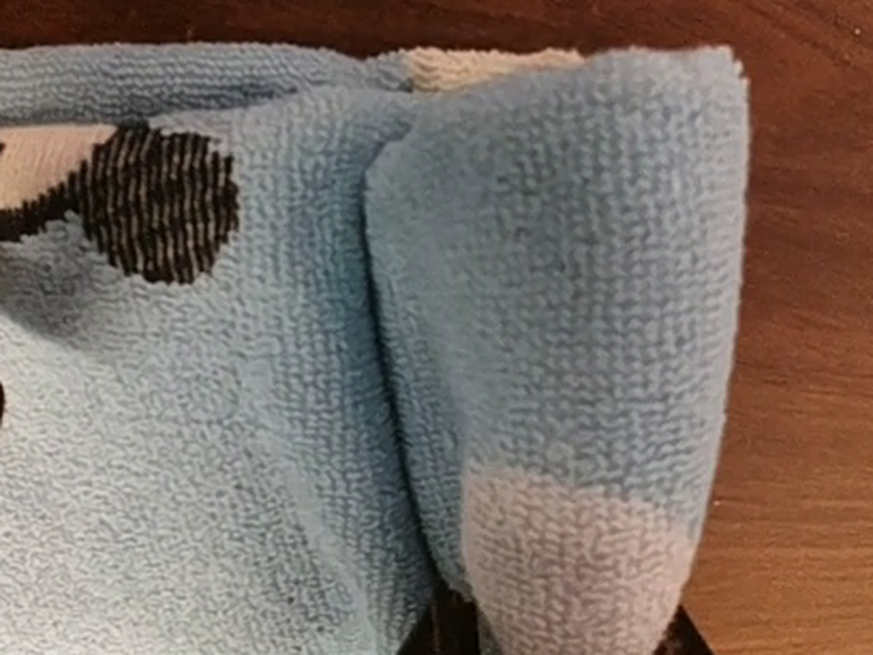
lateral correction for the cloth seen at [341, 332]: left
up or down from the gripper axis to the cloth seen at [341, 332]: up
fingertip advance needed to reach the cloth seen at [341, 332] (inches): 0.6
